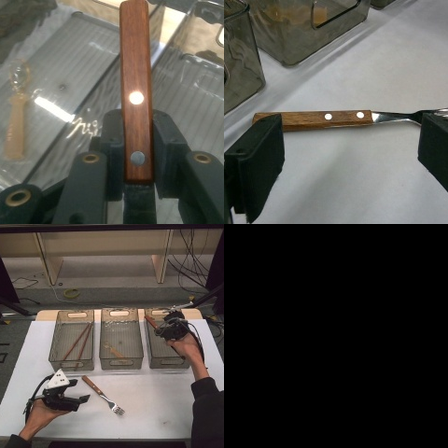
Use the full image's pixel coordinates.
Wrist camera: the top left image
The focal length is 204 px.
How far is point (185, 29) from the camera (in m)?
0.220
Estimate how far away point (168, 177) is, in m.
0.074
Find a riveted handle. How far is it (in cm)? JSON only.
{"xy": [134, 70], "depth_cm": 8.9}
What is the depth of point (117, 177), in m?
0.074
